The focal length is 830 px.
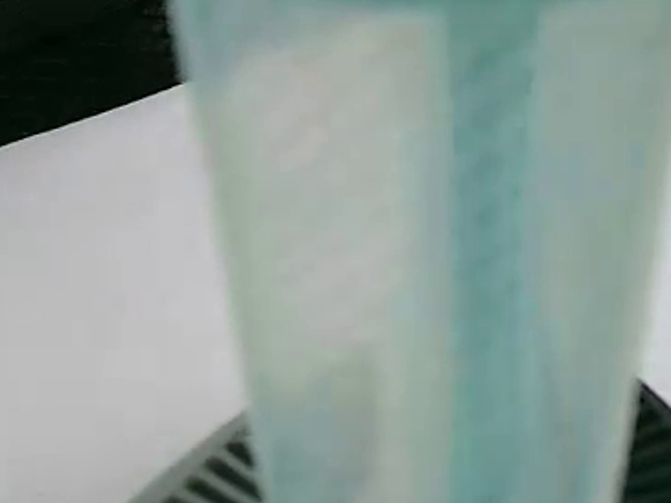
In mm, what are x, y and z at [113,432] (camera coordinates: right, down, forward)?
(-74, 61, 297)

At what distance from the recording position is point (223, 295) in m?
0.339

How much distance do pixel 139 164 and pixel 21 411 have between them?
0.151 meters

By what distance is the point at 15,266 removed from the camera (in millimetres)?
380

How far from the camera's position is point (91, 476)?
0.284 meters

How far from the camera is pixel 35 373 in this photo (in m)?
0.326

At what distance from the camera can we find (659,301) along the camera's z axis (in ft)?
0.960

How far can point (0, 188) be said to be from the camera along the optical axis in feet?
1.410

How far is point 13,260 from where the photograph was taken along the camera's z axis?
382 mm

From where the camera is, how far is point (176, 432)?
0.954 ft

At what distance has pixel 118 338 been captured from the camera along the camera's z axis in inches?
13.09

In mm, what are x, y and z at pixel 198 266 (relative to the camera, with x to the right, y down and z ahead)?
(-57, 6, 356)

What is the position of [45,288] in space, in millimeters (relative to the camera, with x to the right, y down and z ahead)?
(-120, 15, 364)
